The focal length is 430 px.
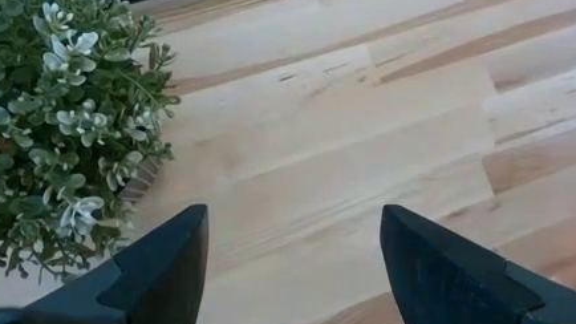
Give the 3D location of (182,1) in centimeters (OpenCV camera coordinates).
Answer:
(-9.7, -14.7, 38.4)

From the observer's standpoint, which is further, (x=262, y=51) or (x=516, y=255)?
(x=516, y=255)

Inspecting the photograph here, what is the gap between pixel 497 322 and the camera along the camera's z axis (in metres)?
0.066

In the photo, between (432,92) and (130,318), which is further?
(432,92)

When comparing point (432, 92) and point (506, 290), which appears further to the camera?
point (432, 92)

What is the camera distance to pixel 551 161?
43.9cm

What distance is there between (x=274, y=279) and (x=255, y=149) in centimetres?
11.4

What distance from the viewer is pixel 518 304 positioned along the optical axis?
0.063 m

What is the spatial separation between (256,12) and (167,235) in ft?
1.144

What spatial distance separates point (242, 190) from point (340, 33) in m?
0.176

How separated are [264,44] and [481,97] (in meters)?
0.219

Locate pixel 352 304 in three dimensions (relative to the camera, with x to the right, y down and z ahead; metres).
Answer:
(0.056, 0.125, 0.384)

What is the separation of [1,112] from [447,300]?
0.529ft

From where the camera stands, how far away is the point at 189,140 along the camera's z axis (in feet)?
1.224

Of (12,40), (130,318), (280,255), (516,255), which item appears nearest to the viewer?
(130,318)

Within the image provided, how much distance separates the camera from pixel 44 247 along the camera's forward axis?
7.69 inches

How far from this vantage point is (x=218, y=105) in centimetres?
38.1

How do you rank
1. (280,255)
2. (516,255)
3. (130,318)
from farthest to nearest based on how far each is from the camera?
1. (516,255)
2. (280,255)
3. (130,318)

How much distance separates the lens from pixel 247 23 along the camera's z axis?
0.394 metres

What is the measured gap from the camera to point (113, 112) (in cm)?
18.2

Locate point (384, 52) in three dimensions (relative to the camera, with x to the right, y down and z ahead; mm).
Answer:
(92, -106, 417)

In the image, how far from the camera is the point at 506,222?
0.422m

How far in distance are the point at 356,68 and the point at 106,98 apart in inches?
10.93
